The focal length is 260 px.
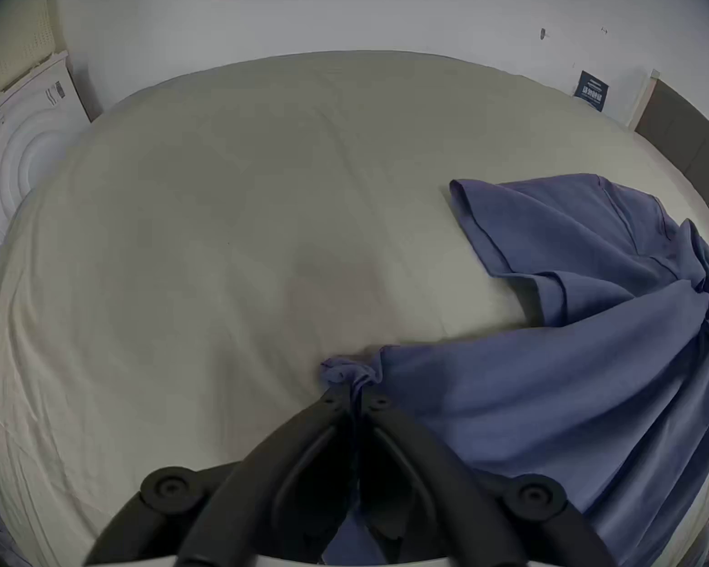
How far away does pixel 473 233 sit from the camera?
0.15 m

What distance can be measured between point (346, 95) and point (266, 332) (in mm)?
299

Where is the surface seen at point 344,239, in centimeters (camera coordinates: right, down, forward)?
(-0.6, -2.4, 14.0)

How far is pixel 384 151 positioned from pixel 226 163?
0.433 feet

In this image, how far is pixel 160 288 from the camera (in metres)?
0.12

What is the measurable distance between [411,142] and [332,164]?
7.6 cm

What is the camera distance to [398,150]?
0.619ft

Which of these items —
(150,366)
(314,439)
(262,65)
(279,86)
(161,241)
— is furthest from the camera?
(262,65)

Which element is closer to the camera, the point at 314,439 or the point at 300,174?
the point at 314,439

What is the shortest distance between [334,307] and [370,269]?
0.091ft

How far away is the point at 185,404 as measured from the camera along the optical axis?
0.306ft

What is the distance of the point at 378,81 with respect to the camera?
30.3cm

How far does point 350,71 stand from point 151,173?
13.89 inches

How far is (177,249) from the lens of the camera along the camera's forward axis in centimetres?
13.7

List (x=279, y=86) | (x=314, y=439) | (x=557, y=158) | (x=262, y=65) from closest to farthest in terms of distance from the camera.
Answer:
(x=314, y=439) < (x=557, y=158) < (x=279, y=86) < (x=262, y=65)

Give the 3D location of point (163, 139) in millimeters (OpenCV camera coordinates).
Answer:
(-237, -177, 227)

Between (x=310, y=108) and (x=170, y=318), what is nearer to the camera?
(x=170, y=318)

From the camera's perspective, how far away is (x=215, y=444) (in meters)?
0.09

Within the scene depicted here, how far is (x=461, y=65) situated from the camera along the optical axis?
1.509 feet

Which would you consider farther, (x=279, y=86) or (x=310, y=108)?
(x=279, y=86)

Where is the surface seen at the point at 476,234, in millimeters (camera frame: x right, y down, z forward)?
(77, -31, 148)

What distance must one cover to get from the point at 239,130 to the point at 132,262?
0.549 feet

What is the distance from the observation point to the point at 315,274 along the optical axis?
0.13 meters
